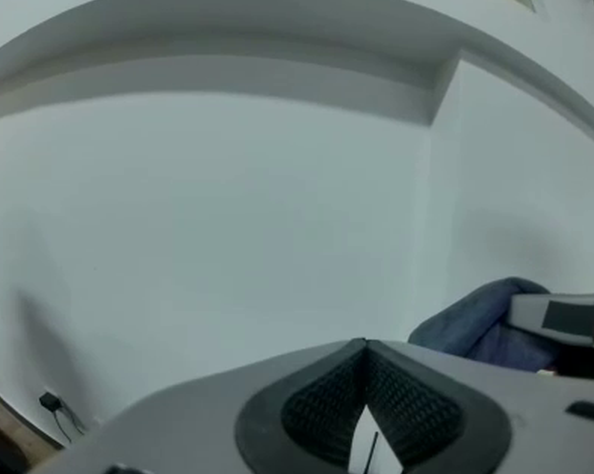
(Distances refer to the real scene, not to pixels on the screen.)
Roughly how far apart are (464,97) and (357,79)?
0.754 ft

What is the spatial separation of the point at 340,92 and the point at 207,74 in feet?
0.970

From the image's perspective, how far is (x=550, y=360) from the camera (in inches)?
3.19

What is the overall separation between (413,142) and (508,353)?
0.444 meters

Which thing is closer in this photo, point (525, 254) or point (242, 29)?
point (525, 254)

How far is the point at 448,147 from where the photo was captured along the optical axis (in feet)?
1.135

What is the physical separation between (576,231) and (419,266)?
0.446 meters

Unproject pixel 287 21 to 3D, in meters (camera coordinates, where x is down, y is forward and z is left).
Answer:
(-0.436, 0.371, 0.049)

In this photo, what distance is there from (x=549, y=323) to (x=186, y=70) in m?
0.701

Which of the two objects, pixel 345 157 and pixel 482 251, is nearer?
pixel 482 251

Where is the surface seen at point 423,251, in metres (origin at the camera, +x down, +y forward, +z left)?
(0.032, 0.420, -0.259)

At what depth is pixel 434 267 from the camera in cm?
37.6

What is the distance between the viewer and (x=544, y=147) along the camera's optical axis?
0.284 metres

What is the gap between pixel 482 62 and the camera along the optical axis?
282 millimetres

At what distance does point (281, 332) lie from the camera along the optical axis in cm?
48.1

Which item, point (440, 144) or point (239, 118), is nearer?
point (440, 144)

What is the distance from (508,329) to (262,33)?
0.657m

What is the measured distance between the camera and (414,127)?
0.418 meters

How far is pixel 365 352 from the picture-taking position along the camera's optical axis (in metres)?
0.097

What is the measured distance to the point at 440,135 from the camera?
373mm

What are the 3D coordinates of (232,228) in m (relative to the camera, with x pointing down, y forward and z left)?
(-0.016, 0.470, 0.130)
